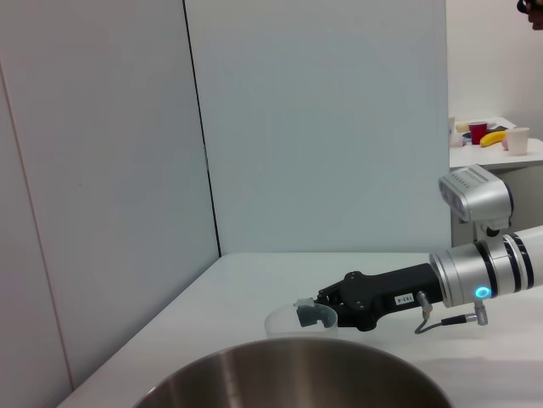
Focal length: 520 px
(1) Guess how far the point at <338, 257> is from the lens. Answer in centimeters.
Solution: 85.9 cm
(2) between the point at <95, 340> and the point at <21, 257> which is further from camera
Solution: the point at <95, 340>
(3) how far apart the point at <338, 257> and the point at <21, 257>
Answer in centimeters.
Solution: 50.4 cm
(4) Estimate how far from the lens the point at <518, 70> is. Answer in centimeters.
Solution: 226.6 cm
(5) depth from camera for the point at <125, 249>
Answer in centimeters.
Solution: 66.8 cm
(6) Checking: how far is the point at <446, 316> from my camera right now (centimeters)?
Solution: 62.1 cm
(7) Depth estimate for the point at <388, 71>, please. Answer in centimeters.
Solution: 77.8 cm
(8) Using depth, how far is the point at <95, 340> from the point at <125, 249> (centimeters)?
Solution: 11.8 cm
